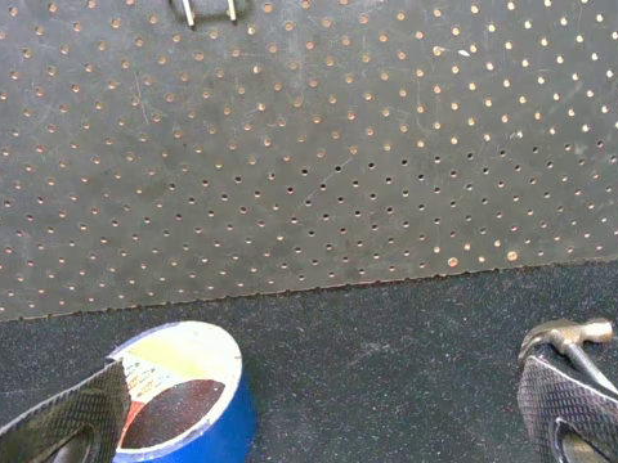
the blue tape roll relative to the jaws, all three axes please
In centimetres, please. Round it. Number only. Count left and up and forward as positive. [5, -11, 6]
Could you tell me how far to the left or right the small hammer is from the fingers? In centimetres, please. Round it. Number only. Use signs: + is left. -18
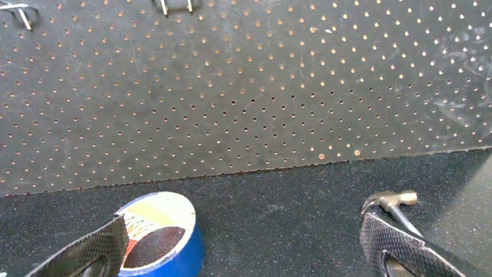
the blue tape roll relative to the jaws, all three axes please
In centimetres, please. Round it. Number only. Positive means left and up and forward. [5, -11, 6]
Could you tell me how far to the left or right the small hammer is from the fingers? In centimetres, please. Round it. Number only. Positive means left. -15
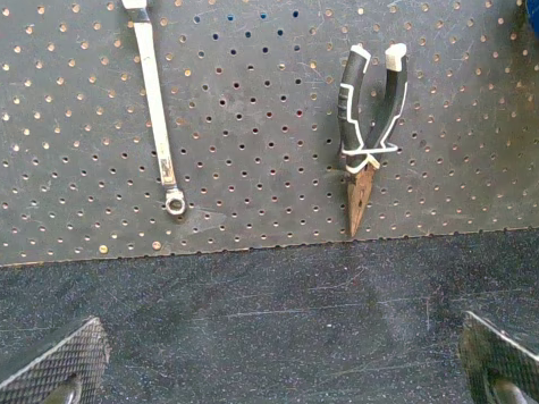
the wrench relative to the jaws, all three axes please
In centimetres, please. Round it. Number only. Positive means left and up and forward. [11, 7, 24]
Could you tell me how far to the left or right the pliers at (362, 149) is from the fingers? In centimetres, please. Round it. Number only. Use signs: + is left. -6
